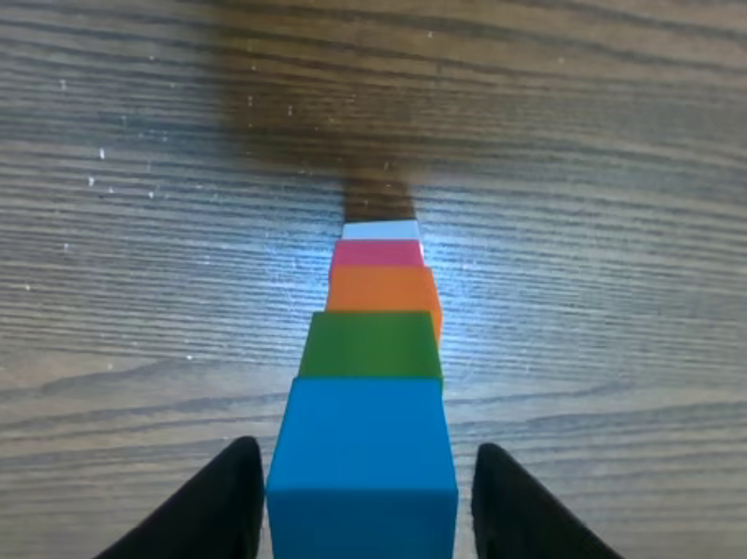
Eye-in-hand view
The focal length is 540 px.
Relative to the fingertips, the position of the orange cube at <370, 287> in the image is higher.
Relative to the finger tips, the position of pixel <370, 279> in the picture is higher.
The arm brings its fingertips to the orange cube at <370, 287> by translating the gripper 0 cm to the right, 2 cm up and 4 cm forward.
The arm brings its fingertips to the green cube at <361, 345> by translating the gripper 0 cm to the left, 2 cm up and 1 cm forward.
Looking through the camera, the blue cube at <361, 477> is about 7 cm away.
